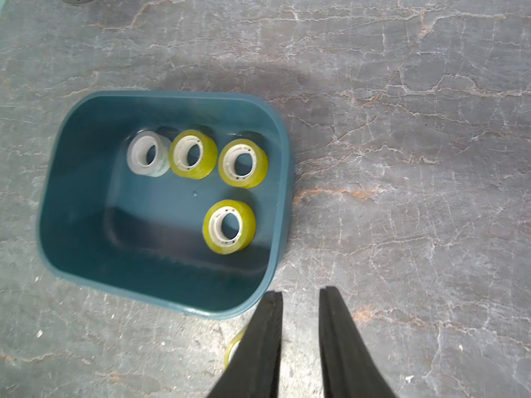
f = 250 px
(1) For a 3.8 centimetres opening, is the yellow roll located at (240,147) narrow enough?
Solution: No.
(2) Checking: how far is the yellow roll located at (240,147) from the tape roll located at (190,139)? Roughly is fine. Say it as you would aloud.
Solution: Six centimetres.
